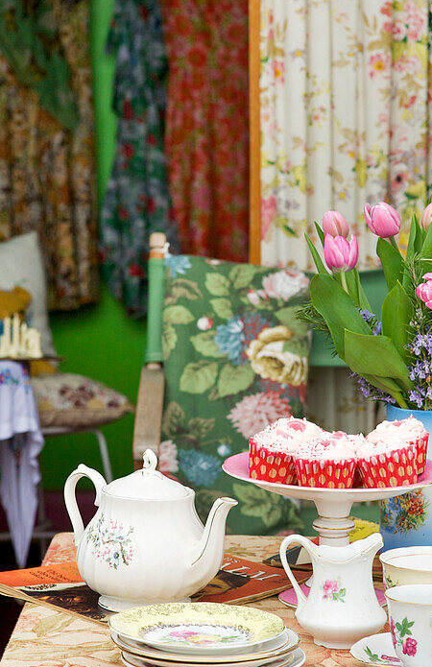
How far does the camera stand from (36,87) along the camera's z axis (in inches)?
164

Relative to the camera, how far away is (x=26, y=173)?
413 centimetres

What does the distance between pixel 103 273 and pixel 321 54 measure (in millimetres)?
1807

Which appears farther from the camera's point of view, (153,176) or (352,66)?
(153,176)

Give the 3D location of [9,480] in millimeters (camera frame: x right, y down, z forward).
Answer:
(-531, 377, 2778)

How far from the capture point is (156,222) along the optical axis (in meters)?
4.19

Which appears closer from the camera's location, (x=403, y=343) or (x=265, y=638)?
(x=265, y=638)

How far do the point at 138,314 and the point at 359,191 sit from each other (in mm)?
1730

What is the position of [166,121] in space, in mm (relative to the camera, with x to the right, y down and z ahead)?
(-194, -830, 4188)

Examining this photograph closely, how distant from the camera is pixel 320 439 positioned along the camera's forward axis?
3.50ft

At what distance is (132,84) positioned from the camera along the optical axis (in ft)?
13.8

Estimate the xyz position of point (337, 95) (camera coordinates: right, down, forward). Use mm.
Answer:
(312, -611, 2746)

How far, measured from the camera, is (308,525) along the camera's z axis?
2.20m

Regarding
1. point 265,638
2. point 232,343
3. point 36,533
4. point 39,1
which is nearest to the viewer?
point 265,638

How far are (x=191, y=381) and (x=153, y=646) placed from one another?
1343mm

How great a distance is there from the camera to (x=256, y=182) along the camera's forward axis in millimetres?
2771

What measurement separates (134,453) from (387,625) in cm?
90

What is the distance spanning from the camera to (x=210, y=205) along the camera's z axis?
4163 mm

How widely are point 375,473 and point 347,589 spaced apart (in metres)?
0.11

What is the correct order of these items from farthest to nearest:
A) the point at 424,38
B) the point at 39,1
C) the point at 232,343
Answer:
the point at 39,1
the point at 424,38
the point at 232,343

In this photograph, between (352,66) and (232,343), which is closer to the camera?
(232,343)

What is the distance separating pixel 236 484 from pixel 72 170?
2.27m

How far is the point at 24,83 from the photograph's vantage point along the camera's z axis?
4.14 meters
